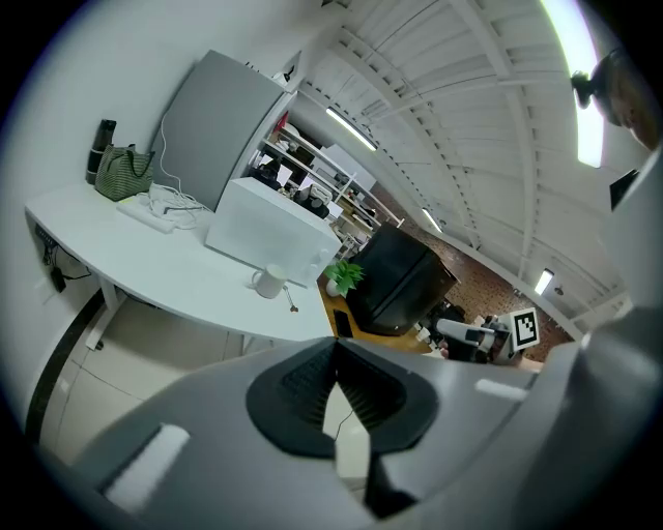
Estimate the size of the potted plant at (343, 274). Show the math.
Real size ≈ 18.0 cm
Endpoints: (342, 260), (346, 294)
Apparent size = √((346 - 342)² + (294 - 260)²) = 34 px
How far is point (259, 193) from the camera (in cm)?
46.5
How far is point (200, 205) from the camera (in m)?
0.59
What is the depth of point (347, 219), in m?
3.59
